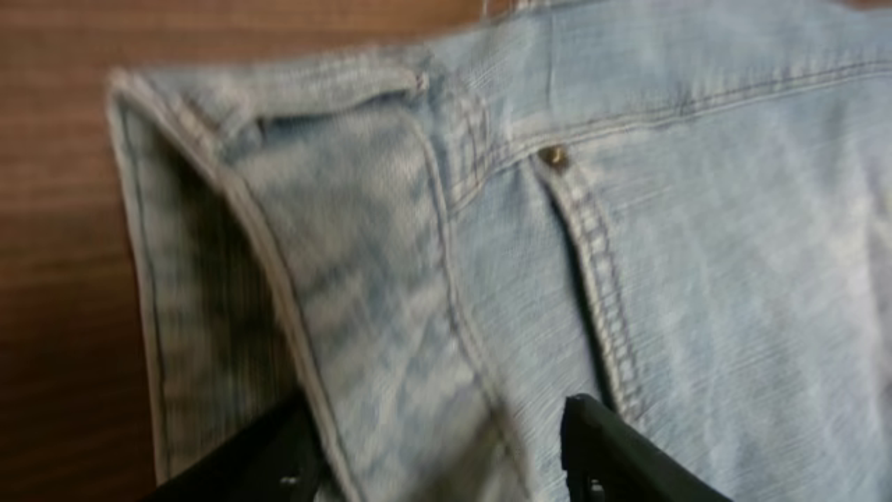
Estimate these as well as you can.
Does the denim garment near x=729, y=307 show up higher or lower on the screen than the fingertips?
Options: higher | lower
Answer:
higher
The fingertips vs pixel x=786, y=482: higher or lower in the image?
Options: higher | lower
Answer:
higher
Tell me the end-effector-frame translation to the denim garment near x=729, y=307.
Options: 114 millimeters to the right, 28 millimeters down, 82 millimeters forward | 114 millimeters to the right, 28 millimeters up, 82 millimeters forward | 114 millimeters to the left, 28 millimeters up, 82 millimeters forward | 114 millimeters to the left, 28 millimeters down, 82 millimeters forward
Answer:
114 millimeters to the right, 28 millimeters down, 82 millimeters forward
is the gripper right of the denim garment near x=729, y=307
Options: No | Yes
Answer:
No
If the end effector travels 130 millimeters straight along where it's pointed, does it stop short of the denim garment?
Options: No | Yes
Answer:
No
